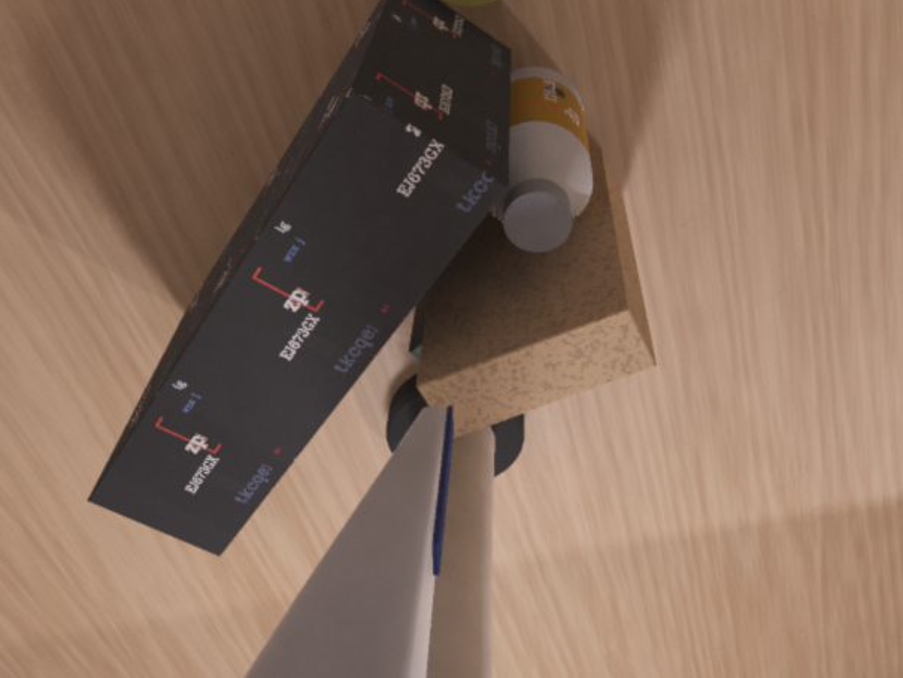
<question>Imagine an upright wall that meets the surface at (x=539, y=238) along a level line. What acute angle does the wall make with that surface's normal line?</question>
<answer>0 deg.</answer>
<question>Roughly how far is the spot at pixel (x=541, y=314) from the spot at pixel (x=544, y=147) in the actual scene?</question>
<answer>7.5 centimetres.</answer>
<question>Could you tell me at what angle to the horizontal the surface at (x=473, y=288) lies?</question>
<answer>90 deg.</answer>
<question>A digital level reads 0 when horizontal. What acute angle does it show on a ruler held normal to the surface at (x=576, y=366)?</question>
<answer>90 deg.</answer>
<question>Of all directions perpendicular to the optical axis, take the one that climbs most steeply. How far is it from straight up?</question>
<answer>53 deg.</answer>
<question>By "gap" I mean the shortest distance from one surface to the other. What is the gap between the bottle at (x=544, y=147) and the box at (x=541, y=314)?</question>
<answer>0.6 centimetres.</answer>
